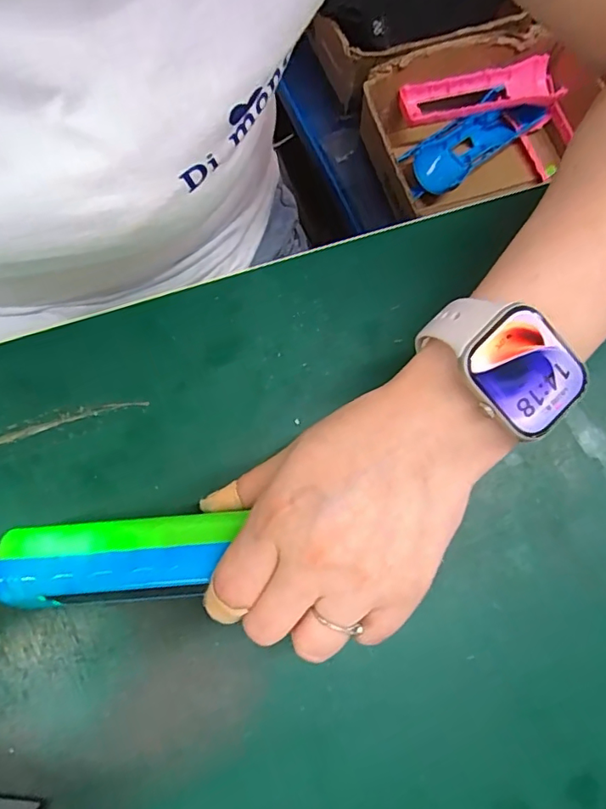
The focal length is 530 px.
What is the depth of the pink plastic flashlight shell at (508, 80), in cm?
53.1
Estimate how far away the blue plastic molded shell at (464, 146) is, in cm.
54.3
